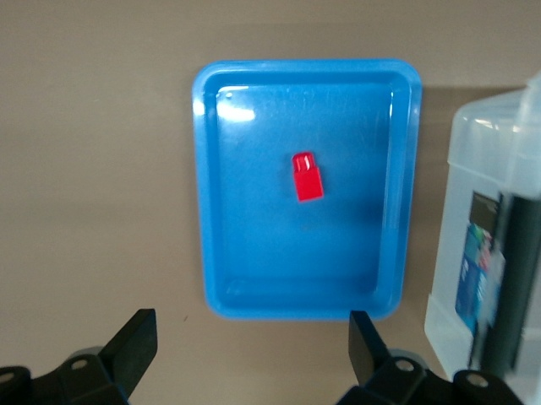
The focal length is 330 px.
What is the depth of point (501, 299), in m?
0.283
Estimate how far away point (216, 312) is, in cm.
44.9
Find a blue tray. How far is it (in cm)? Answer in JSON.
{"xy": [284, 257], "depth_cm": 45.4}
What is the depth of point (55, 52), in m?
0.389
